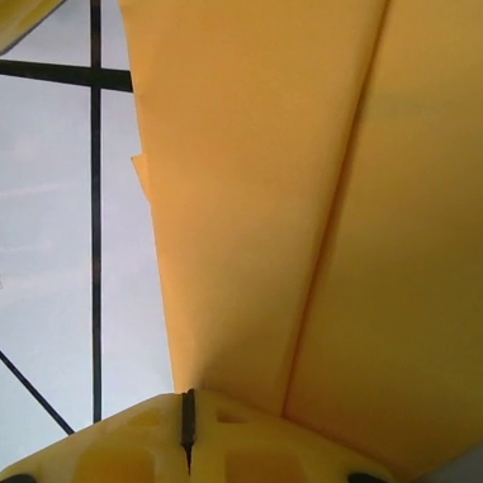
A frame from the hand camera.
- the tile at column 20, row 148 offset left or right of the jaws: Left: 0.046 m
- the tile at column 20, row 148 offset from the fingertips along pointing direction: 0.065 m
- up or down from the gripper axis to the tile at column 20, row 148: Up
